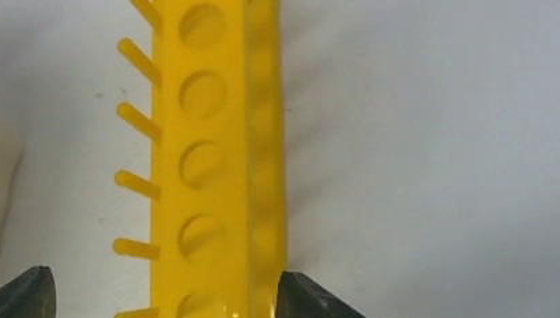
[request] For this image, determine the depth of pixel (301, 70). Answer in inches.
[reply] It's 13.9 inches away.
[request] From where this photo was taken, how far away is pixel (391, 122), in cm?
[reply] The depth is 33.8 centimetres.
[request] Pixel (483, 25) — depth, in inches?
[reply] Somewhere near 13.5 inches.
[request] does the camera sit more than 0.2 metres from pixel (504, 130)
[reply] Yes
